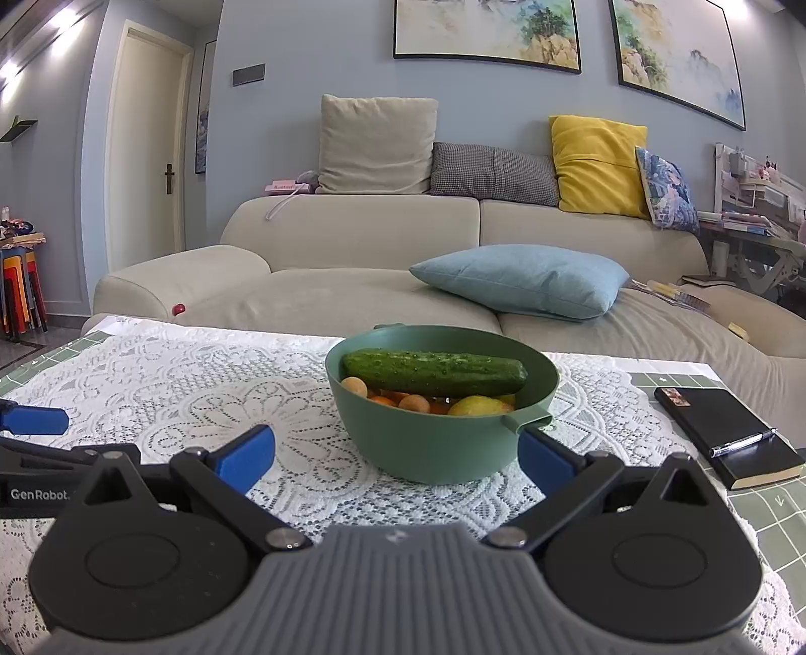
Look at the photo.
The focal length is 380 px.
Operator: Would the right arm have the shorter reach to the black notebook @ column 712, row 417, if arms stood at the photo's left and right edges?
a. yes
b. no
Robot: a.
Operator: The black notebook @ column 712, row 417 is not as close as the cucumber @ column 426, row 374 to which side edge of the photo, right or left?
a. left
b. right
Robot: a.
